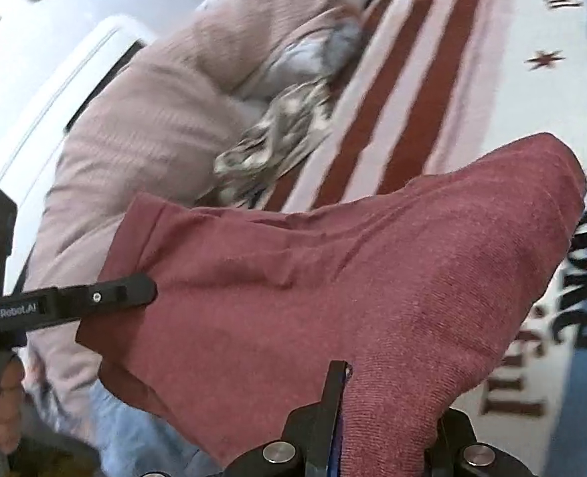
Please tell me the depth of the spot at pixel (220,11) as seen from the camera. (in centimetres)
76.1 cm
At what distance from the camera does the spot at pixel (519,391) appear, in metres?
0.271 m
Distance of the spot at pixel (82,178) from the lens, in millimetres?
692 mm
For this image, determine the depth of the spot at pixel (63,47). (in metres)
1.476 m
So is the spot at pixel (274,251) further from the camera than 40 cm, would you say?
no
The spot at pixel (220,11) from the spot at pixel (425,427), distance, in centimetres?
87.5 cm
